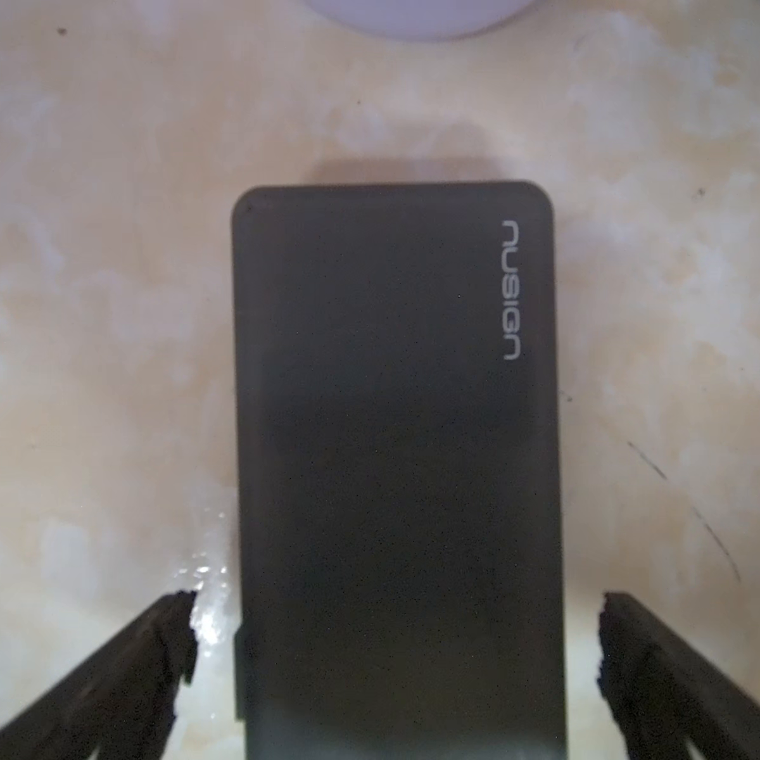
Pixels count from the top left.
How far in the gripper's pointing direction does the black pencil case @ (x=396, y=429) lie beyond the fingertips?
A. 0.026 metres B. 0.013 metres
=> B. 0.013 metres
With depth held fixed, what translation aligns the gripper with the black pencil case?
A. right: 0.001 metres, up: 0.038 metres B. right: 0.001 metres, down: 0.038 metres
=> A. right: 0.001 metres, up: 0.038 metres
